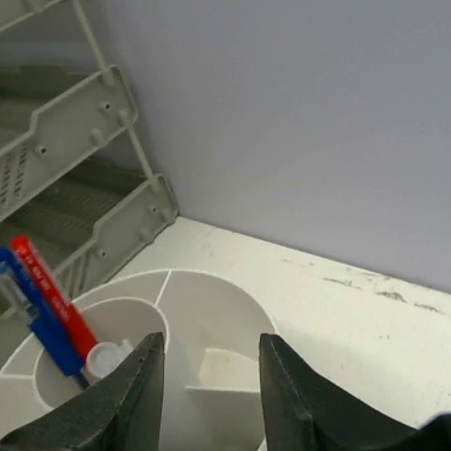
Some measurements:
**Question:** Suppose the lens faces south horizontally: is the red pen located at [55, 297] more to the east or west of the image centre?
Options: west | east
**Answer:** east

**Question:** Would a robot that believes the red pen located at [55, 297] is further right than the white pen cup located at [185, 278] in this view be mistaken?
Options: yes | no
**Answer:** yes

